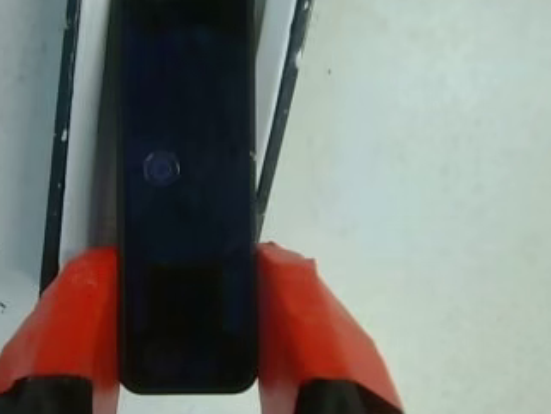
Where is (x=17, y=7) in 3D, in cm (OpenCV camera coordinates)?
(-6.0, -4.7, 12.1)

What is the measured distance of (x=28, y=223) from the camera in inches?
4.97

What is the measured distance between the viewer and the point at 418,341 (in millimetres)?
161

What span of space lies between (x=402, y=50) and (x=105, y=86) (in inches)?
2.98

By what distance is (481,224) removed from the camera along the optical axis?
160 millimetres

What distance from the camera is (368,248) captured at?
0.497 feet

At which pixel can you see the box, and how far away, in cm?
(67,115), 11.2 cm

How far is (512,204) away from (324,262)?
5.6 centimetres

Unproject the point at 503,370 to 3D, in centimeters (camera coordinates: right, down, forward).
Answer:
(7.2, 5.2, 17.0)

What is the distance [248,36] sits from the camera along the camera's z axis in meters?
0.114

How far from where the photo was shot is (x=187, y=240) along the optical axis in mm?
107

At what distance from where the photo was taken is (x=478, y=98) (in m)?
0.153

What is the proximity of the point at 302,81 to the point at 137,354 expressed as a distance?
0.080 meters

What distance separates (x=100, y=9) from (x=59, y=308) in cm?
6.2

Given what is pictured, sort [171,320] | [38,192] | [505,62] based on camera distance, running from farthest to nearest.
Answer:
[505,62]
[38,192]
[171,320]

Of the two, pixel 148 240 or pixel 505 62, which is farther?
pixel 505 62

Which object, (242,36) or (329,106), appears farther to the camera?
(329,106)

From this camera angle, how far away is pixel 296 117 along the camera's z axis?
0.462 ft
